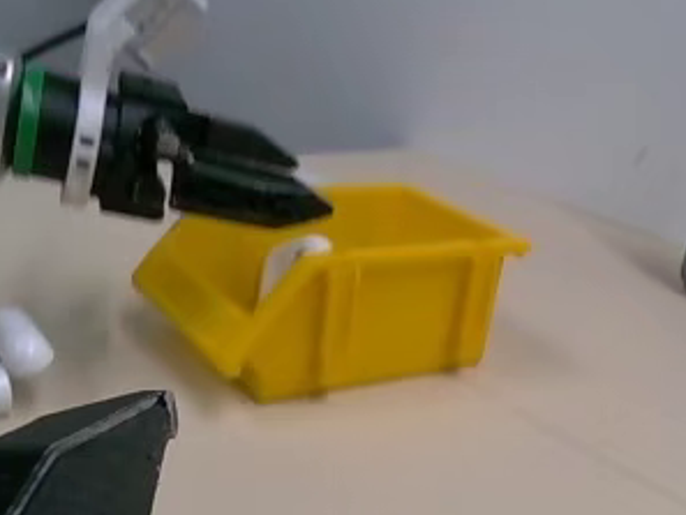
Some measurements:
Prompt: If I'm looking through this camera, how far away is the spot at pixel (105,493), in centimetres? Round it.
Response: 8 centimetres

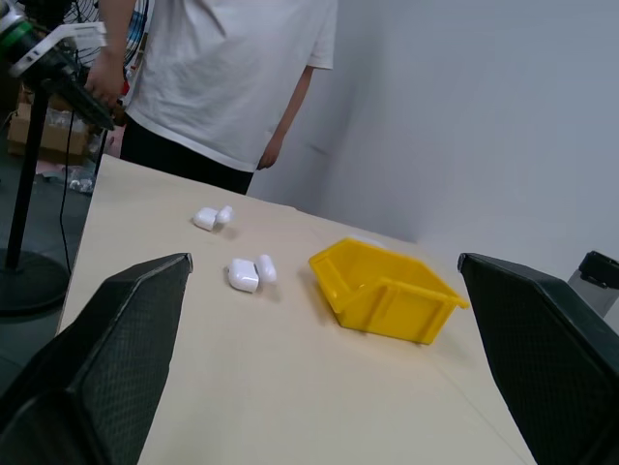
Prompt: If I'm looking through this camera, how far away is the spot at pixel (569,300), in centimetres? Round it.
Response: 7 centimetres

